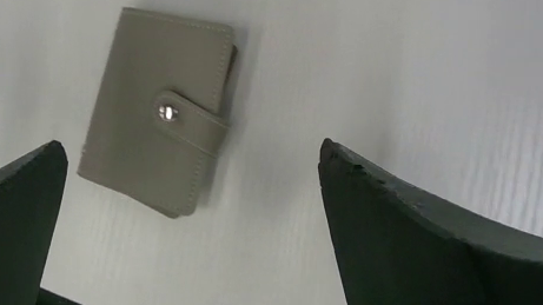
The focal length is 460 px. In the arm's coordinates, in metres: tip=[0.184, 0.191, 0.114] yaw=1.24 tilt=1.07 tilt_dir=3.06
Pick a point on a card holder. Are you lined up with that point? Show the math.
Card holder: pixel (158, 130)
Spot straight below the gripper: (273, 154)
Offset right in the image: about -0.059 m
Offset up in the image: about 0.012 m
Image right, in the arm's axes = (cos(yaw), sin(yaw)) = (cos(1.24), sin(1.24)) = (0.325, 0.946)
Image up, in the arm's axes = (-sin(yaw), cos(yaw)) = (-0.946, 0.325)
Move = offset right * image right + offset up * image up = -0.059 * (0.325, 0.946) + 0.012 * (-0.946, 0.325) = (-0.031, -0.052) m
Goal = tip + move = (0.184, 0.191) + (-0.031, -0.052) = (0.153, 0.139) m
Distance to move = sqrt((-0.031)^2 + (-0.052)^2) = 0.061 m
Lined up (within 0.02 m)? 0.061 >= 0.02, so no
